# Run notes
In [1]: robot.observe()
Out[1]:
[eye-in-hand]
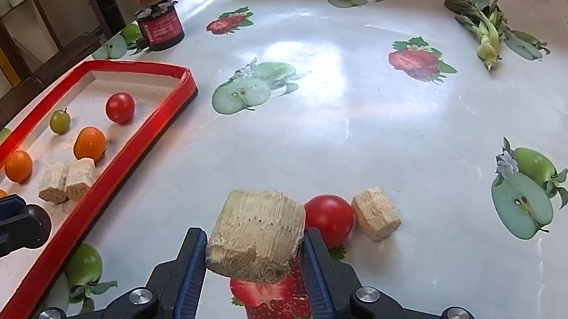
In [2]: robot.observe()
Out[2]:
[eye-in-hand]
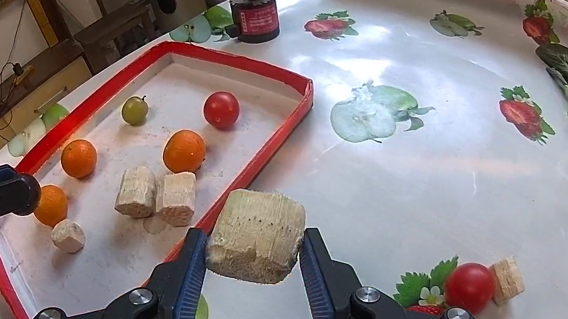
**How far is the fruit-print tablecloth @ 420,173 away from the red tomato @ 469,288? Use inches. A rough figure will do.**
4in

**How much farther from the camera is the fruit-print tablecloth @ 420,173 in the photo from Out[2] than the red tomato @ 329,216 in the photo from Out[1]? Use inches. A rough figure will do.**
2in

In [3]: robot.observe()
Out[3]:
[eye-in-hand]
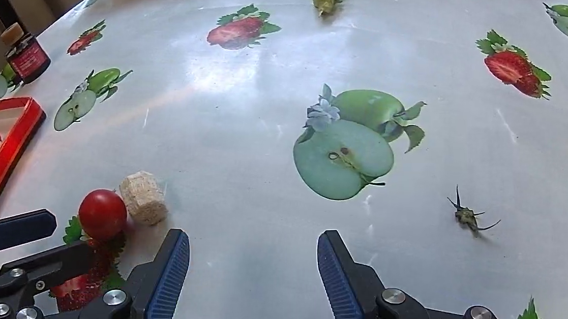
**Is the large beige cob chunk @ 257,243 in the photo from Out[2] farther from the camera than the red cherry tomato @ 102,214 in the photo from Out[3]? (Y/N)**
N

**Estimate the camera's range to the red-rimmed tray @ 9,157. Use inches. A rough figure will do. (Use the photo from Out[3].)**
10in

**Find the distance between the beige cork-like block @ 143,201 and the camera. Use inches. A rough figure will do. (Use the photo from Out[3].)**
7in

